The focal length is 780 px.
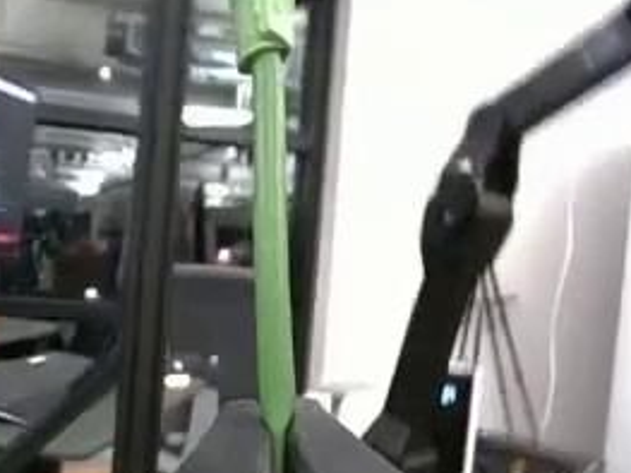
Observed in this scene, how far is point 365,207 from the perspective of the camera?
3.159 metres

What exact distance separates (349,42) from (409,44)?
0.763ft

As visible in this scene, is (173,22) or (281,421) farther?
(173,22)

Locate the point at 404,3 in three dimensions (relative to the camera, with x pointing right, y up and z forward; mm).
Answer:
(328, 897, 3169)

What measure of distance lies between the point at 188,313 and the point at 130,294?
60.64 inches

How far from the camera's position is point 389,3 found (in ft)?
10.383

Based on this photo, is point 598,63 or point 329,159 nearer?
point 598,63

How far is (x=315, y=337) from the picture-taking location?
10.116 feet

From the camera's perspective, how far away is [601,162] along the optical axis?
328.5 centimetres

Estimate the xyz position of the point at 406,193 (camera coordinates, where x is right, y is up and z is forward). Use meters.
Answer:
(0.347, 0.165, 3.184)

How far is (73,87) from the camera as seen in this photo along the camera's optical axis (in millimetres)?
3187

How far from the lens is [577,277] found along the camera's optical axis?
3.247 m

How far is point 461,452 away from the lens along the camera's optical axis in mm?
1926

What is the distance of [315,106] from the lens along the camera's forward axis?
329.4cm

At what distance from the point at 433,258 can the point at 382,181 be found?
2.437m

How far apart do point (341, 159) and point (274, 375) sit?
306.3cm

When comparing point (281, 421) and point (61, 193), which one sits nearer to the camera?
point (281, 421)

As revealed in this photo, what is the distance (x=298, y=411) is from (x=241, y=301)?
2.007 m

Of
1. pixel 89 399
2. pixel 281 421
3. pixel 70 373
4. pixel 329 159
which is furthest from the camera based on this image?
pixel 329 159

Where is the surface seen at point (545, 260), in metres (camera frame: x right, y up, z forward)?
(0.904, -0.104, 3.262)

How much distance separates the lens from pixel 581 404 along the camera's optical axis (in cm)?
316.2

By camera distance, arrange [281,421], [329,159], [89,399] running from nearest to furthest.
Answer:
[281,421], [89,399], [329,159]

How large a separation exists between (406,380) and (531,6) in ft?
9.052
